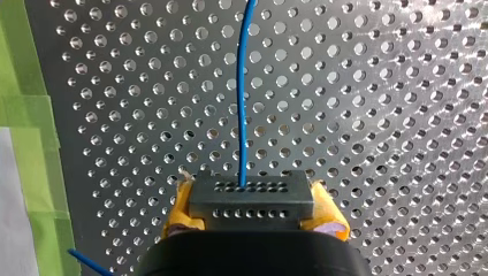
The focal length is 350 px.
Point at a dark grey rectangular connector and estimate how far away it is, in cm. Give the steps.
Position in the image: (268, 205)
Edges: (190, 201), (312, 199)
Apparent span = √((312 − 190)² + (201 − 199)²) = 122 px
Actual span ≈ 4.0 cm
Distance from the camera = focal length × actual span ÷ apparent span = 350 × 4.0 ÷ 122 = 11.5 cm
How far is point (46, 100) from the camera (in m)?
0.29
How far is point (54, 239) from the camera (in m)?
0.33
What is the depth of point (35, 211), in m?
0.32
